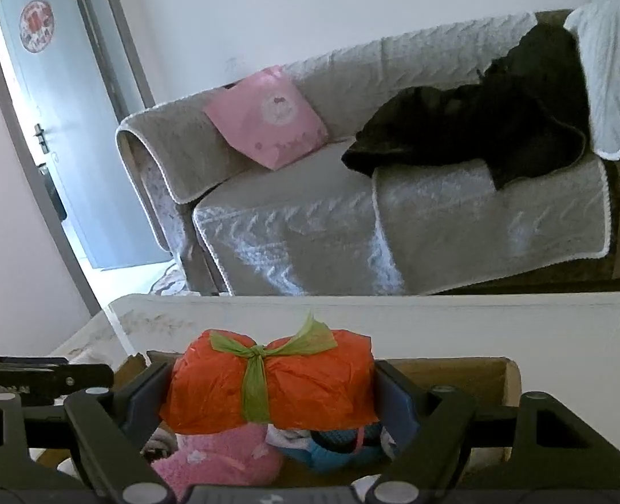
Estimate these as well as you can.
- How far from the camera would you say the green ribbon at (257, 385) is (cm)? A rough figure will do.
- 13 cm
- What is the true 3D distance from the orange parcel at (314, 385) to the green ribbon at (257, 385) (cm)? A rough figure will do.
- 2 cm
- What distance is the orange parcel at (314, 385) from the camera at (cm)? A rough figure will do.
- 12 cm
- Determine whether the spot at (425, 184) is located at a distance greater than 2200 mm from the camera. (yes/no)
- No
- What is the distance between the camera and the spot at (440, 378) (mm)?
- 261 mm
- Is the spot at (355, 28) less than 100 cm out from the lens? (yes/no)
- No
